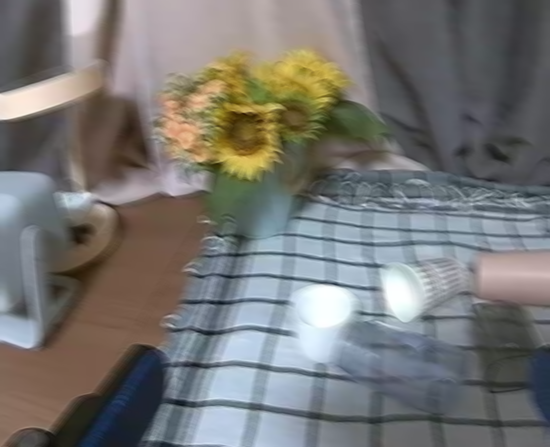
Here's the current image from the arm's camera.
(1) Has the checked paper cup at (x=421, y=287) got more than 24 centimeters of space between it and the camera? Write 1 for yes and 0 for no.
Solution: 1
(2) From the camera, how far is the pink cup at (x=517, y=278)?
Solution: 47.4 centimeters
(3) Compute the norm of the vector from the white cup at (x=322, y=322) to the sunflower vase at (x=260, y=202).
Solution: 23.2 centimeters
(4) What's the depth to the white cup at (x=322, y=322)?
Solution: 46.2 centimeters
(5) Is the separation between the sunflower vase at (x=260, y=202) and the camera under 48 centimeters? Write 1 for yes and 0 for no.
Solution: 0
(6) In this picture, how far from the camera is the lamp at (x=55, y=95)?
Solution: 52.0 centimeters
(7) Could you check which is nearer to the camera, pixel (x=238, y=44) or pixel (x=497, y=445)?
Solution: Pixel (x=497, y=445)
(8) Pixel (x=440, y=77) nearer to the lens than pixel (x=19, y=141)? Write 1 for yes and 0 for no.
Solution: 1
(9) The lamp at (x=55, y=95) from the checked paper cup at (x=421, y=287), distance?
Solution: 52.0 centimeters
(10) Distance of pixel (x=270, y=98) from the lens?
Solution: 52.3 centimeters
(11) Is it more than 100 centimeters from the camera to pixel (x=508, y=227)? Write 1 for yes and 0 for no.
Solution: 0
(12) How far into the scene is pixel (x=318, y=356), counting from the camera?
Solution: 44.2 centimeters
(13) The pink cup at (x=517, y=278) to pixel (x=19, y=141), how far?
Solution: 93.4 centimeters
